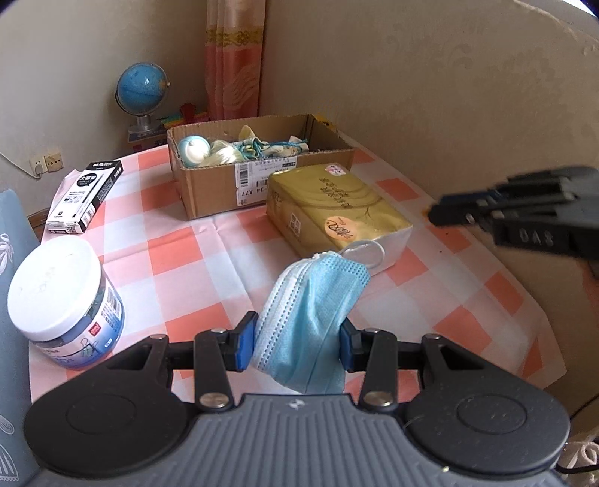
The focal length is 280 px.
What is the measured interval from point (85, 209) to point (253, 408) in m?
0.36

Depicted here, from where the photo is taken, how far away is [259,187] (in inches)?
12.55

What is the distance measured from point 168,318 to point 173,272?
0.174 ft

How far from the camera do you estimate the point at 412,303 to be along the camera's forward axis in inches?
10.34

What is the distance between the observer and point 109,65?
2.432ft

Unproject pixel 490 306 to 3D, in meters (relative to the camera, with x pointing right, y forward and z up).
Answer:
(0.227, 0.265, -0.064)

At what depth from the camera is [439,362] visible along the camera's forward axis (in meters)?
0.07

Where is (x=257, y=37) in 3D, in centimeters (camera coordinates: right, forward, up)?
(-12.3, 67.9, 67.3)

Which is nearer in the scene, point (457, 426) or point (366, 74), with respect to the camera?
point (457, 426)

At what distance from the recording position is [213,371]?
0.240 feet

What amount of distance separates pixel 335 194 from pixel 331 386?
19.3 cm

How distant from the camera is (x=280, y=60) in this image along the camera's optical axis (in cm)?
67.1

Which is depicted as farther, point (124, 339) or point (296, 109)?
point (296, 109)

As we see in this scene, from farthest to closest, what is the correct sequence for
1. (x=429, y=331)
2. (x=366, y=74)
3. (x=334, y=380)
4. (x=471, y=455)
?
(x=366, y=74)
(x=429, y=331)
(x=334, y=380)
(x=471, y=455)

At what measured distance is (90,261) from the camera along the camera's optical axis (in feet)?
0.56

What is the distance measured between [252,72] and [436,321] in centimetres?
87.3

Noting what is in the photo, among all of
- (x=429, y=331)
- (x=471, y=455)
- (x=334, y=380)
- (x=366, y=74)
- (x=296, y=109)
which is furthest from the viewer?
(x=296, y=109)

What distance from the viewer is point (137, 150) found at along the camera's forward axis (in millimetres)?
880

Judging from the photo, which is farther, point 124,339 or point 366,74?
point 366,74

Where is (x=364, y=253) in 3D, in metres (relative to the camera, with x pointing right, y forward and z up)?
(0.059, 0.237, -0.002)

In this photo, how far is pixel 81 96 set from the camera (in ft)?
2.47

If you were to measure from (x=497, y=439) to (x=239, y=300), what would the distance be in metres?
0.23

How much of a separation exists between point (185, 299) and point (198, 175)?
4.97 inches
